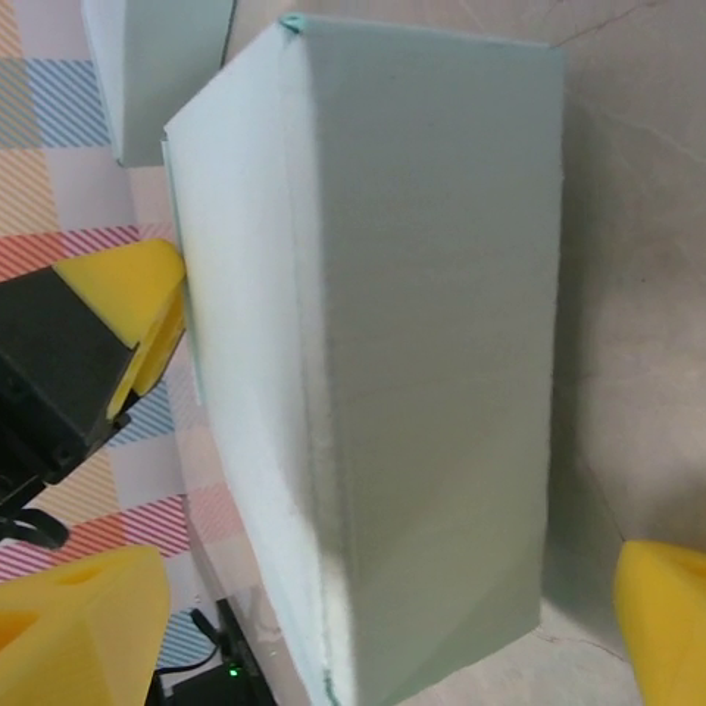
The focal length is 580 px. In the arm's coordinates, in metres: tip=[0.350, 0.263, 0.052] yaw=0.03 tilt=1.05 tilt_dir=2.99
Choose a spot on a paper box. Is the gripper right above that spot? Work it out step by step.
Paper box: at (365, 169)
Where the gripper would land: (389, 572)
Offset right in the image: about 0.001 m
Offset up in the image: about 0.062 m
Image right, in the arm's axes = (cos(yaw), sin(yaw)) = (cos(0.03), sin(0.03)) = (1.000, 0.030)
Image up, in the arm's axes = (-sin(yaw), cos(yaw)) = (-0.030, 1.000)
Move = offset right * image right + offset up * image up = 0.001 * (1.000, 0.030) + 0.062 * (-0.030, 1.000) = (-0.001, 0.062) m
Goal = tip + move = (0.350, 0.263) + (-0.001, 0.062) = (0.349, 0.325) m
Distance to move = sqrt((-0.001)^2 + 0.062^2) = 0.062 m
Lined up (within 0.02 m)? 0.062 >= 0.02, so no
